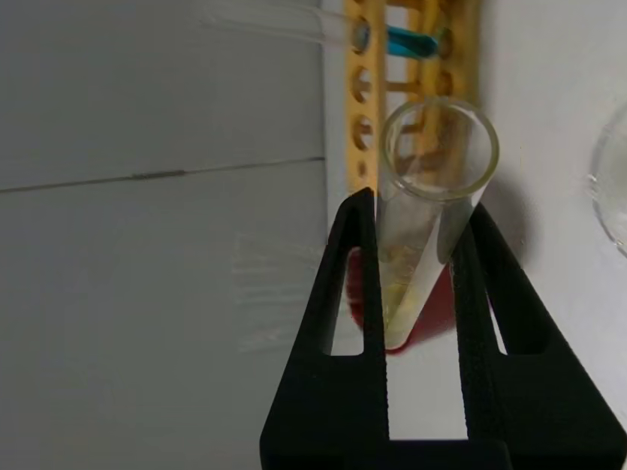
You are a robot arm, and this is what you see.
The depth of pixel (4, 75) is 0.39 m.
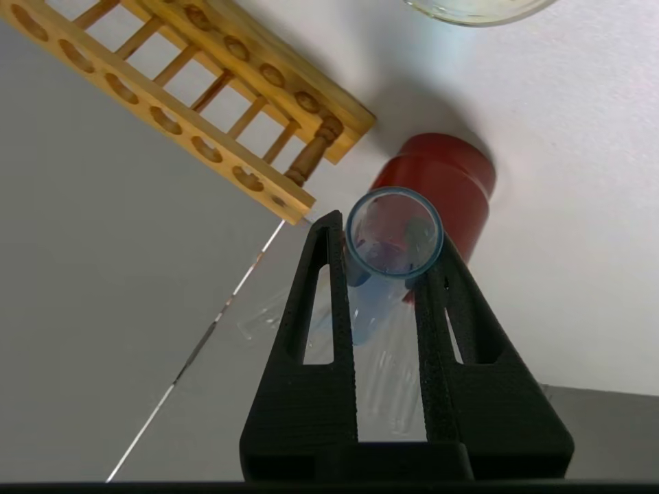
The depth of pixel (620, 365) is 0.42 m.
